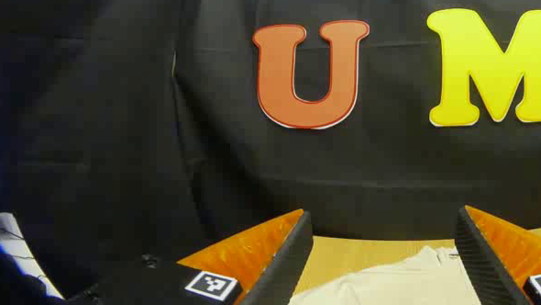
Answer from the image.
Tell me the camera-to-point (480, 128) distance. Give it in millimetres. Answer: 513mm
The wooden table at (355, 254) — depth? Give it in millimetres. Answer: 623mm
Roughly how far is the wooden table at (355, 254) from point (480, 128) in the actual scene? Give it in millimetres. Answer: 434mm
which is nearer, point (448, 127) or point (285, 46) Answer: point (448, 127)
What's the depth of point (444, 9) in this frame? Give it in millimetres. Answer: 495mm
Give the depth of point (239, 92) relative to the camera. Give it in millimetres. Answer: 762mm
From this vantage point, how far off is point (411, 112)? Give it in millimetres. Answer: 584mm
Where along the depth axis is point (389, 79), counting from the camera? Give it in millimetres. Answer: 591mm
